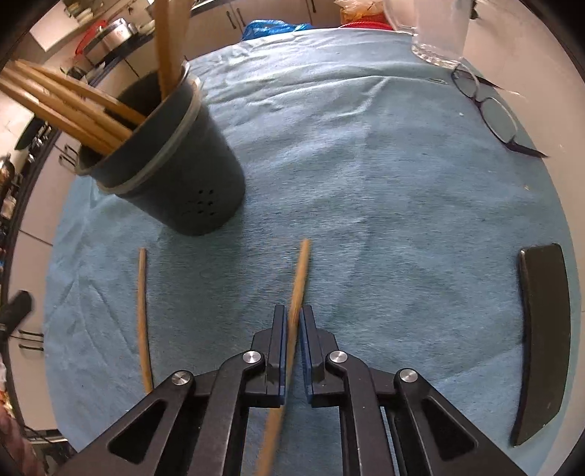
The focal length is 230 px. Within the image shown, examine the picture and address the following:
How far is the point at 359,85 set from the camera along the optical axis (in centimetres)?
19.0

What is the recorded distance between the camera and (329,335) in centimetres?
9.4

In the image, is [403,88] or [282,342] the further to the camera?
[403,88]

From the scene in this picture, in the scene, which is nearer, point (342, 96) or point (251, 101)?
point (342, 96)

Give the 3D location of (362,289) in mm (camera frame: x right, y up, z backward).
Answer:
(41, -30, -126)

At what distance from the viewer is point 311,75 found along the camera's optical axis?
208mm

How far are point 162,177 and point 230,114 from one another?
5.82 inches

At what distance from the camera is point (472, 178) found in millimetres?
136

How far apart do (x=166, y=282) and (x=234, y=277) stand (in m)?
0.060

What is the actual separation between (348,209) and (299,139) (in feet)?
0.243

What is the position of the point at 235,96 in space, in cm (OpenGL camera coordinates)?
(-6.4, 16.3, -21.8)

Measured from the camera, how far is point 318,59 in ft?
0.733

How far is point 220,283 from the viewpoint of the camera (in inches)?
5.66

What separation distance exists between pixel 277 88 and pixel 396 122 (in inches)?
5.08

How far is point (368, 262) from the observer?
131mm

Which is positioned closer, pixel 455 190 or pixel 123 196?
pixel 123 196

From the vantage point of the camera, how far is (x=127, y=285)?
0.158 m

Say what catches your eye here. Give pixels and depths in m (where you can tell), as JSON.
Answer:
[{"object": "dark perforated holder", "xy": [175, 155], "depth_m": 0.092}, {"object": "clear glass jar", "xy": [438, 29]}, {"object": "blue cloth", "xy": [368, 163], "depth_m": 0.155}]
